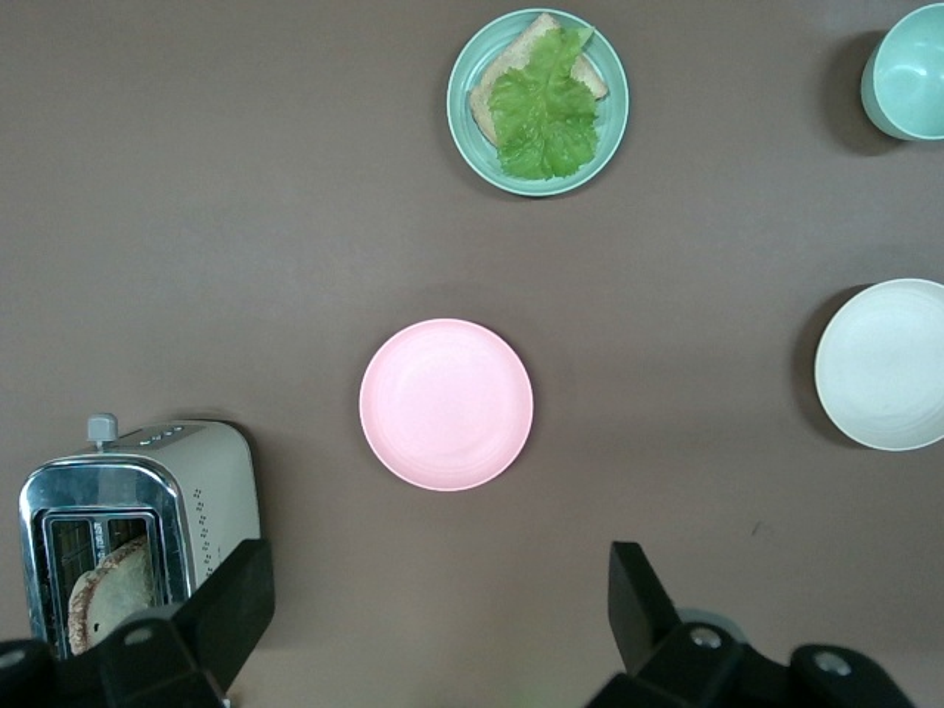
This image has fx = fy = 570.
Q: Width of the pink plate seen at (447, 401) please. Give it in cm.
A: 19.9cm.
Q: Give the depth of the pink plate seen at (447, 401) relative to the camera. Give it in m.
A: 0.665m.
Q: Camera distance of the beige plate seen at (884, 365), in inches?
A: 25.7in.
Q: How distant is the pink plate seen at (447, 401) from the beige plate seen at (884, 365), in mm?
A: 506mm.
